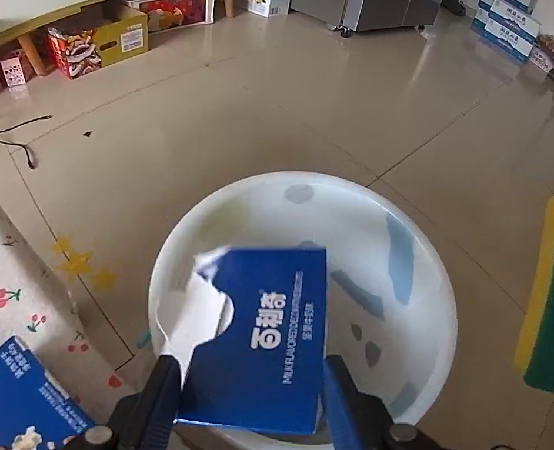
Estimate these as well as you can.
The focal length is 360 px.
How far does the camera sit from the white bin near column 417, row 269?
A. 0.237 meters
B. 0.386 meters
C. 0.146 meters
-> A.
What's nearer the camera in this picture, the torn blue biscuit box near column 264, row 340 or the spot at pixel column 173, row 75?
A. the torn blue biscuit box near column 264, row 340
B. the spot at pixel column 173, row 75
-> A.
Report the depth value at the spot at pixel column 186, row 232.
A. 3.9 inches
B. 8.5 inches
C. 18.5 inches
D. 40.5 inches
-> B.
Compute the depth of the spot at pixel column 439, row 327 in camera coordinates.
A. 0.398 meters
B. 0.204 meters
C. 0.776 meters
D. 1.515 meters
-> B.
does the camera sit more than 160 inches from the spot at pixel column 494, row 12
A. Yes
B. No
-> B.
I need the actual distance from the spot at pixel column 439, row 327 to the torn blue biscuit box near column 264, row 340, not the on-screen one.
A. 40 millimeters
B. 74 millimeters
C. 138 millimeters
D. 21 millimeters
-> C.
